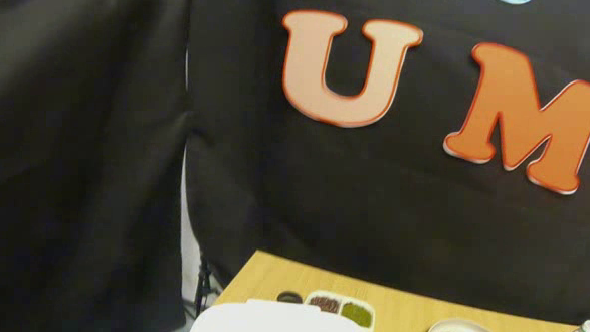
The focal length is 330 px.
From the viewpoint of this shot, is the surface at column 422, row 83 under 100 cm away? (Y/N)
Y

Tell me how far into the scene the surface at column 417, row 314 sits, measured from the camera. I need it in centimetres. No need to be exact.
63

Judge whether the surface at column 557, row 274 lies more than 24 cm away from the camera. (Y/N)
Y

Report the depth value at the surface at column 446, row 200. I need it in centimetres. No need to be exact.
70

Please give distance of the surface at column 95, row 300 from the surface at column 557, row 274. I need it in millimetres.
1249

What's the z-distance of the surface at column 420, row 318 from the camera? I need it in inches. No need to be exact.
24

